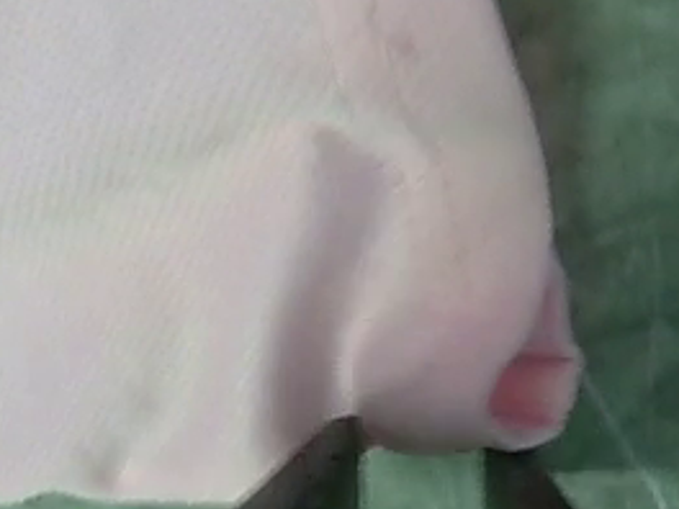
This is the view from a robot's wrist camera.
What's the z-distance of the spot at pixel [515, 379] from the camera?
Looking through the camera, the spot at pixel [515, 379] is about 12.7 cm away.
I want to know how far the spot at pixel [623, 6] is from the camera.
Relative to the camera, the spot at pixel [623, 6] sits at a depth of 10.7 cm.
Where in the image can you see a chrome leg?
I can't find the chrome leg in this picture.
